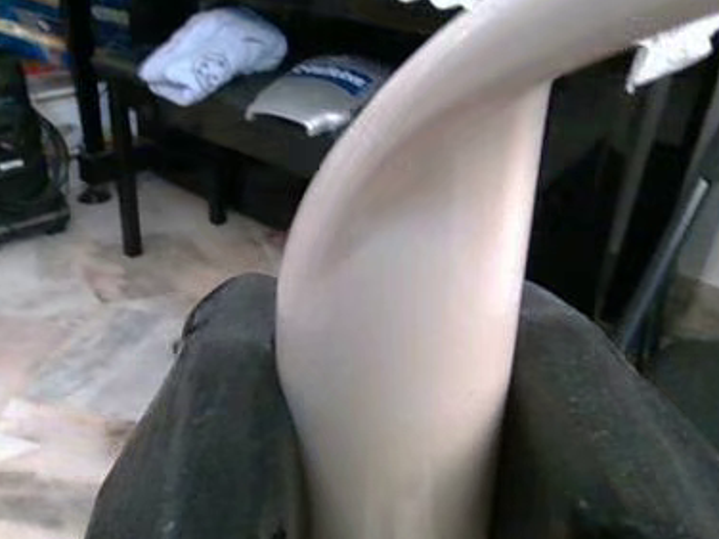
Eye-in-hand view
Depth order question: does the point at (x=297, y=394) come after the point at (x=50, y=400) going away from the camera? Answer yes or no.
No
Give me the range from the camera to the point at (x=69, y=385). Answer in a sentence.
From the lens, the point at (x=69, y=385) is about 121.6 centimetres away.
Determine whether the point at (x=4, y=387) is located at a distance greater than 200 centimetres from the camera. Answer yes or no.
No
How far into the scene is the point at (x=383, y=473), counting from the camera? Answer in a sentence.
The point at (x=383, y=473) lies at roughly 6.9 centimetres from the camera.
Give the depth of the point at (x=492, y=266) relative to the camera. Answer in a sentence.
The camera is separated from the point at (x=492, y=266) by 6.4 centimetres.
